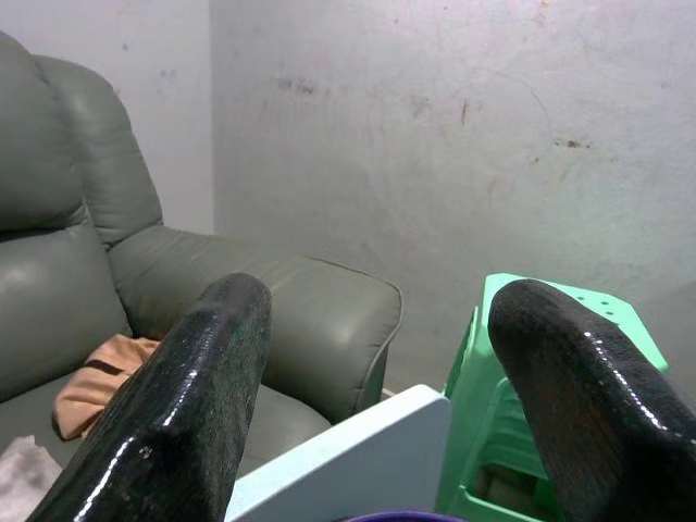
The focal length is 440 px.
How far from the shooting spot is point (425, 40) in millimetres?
962

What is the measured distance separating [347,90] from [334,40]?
0.123m

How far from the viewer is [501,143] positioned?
928mm

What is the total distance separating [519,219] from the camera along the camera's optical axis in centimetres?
94.5

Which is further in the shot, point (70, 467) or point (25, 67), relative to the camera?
point (25, 67)

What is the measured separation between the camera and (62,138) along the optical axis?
81.5cm

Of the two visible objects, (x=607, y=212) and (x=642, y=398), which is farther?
(x=607, y=212)

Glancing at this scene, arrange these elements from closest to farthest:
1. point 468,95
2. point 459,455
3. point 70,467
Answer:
point 70,467, point 459,455, point 468,95

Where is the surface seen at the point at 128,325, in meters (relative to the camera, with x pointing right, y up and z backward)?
(-0.439, -0.128, -0.854)

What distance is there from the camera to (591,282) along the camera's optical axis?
0.906 meters

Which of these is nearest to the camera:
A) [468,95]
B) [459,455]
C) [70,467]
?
[70,467]

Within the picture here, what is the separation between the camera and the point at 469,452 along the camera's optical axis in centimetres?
72.9

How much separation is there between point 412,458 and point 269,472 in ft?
0.552

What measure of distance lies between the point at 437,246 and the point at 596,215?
13.42 inches

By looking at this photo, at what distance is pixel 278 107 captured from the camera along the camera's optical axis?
1211 mm

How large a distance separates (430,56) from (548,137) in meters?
0.312

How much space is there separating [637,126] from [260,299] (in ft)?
3.059

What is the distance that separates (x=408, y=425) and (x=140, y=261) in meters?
0.669

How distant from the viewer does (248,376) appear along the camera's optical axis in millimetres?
83

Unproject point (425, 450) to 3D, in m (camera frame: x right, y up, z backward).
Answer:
(0.073, -0.194, -0.448)

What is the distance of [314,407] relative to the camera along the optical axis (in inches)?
27.08

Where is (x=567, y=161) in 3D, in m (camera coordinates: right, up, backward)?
(0.424, 0.196, -0.876)

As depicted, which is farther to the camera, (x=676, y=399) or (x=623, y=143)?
(x=623, y=143)
